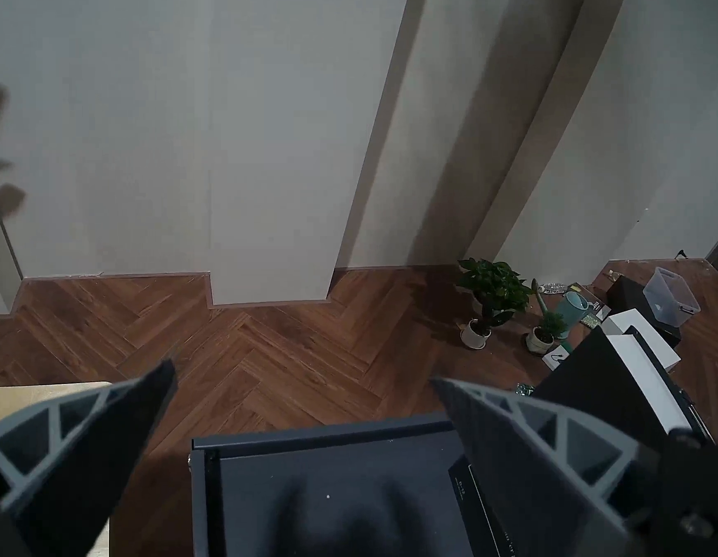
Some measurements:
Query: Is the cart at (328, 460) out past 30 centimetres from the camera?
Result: Yes.
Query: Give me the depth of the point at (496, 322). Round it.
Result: Its depth is about 171 centimetres.
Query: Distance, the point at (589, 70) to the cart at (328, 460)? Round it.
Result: 160 centimetres
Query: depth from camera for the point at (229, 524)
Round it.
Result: Somewhere near 37 centimetres.
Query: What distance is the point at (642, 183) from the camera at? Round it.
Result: Looks like 190 centimetres.
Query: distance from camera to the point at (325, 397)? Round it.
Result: It's roughly 142 centimetres from the lens.
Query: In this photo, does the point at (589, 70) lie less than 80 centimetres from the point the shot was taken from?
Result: No.
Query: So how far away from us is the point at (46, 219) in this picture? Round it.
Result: Roughly 130 centimetres from the viewpoint.
